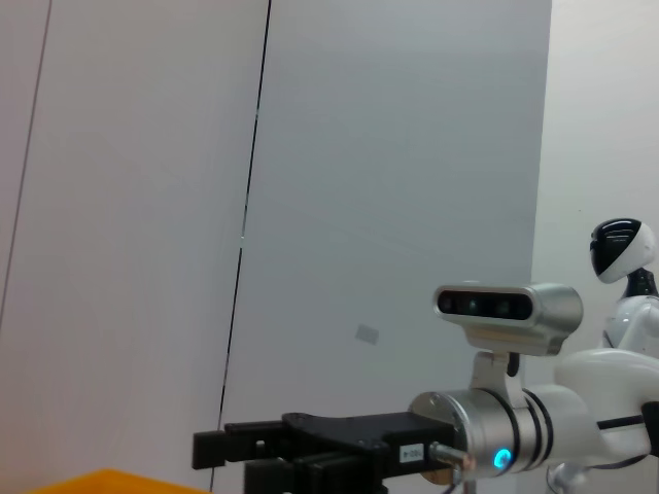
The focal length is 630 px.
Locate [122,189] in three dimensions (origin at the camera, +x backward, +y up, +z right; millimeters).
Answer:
(-656, 62, -208)

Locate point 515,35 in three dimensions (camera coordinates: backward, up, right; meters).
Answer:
(-0.845, 0.287, 0.258)

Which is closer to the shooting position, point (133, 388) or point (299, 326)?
point (133, 388)

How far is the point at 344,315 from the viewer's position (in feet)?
2.828

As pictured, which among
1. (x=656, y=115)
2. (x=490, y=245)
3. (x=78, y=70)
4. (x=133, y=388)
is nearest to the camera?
(x=78, y=70)

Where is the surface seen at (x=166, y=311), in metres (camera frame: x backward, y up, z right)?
(-0.747, -0.073, -0.185)

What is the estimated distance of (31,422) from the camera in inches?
22.00

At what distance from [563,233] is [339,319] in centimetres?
183.1

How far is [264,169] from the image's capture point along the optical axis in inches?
36.39

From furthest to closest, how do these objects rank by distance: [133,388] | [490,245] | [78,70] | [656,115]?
[656,115] > [490,245] > [133,388] > [78,70]

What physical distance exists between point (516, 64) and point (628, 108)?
1.836 meters

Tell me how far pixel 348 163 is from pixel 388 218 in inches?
3.97

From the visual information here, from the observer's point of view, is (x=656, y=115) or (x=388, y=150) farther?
(x=656, y=115)

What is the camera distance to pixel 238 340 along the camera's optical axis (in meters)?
0.900

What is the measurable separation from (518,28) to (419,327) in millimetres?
422

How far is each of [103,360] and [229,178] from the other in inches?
12.89

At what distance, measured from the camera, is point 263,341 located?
890mm

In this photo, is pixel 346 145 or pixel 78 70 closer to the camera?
pixel 78 70

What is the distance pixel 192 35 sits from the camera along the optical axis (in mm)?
768

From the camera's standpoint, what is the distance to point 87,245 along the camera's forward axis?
611 millimetres

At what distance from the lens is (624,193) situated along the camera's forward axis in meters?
2.395

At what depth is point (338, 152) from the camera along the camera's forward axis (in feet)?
2.938

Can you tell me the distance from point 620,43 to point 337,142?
2.020m
